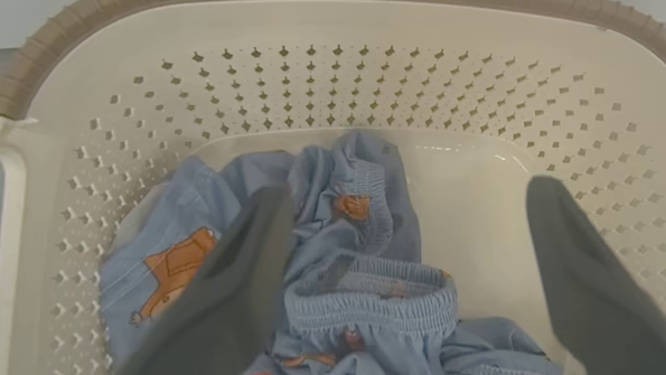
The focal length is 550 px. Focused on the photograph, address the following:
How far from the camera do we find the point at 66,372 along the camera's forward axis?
25.3 cm

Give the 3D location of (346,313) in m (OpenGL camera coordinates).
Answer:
(0.007, -0.061, -0.272)

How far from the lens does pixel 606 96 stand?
10.52 inches

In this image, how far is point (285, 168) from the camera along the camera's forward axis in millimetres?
337

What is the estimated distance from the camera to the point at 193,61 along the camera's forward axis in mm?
261

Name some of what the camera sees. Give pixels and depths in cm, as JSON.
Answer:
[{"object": "clothes", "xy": [369, 334], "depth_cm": 27.2}]

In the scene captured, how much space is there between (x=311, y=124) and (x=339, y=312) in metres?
0.127

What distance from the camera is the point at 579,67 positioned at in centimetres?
26.2

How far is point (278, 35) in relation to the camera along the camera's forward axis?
252 millimetres

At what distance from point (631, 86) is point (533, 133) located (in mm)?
84

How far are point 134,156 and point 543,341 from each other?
0.265 meters

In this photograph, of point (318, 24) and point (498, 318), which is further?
point (498, 318)

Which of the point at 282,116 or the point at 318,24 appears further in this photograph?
the point at 282,116

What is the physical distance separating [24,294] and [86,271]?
51 mm

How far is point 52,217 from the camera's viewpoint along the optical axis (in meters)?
0.247

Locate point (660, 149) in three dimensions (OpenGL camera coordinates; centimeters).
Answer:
(16.4, 1.8, -25.3)

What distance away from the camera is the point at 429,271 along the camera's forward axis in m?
0.277
